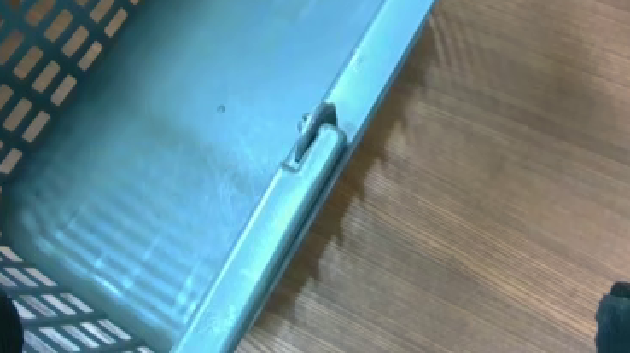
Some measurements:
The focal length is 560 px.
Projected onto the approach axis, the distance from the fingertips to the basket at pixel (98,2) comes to 0.373 m.
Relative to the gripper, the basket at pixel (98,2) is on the left.
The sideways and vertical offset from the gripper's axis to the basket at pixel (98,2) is 0.173 m to the left and 0.037 m down.
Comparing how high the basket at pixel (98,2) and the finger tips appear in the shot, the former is higher.
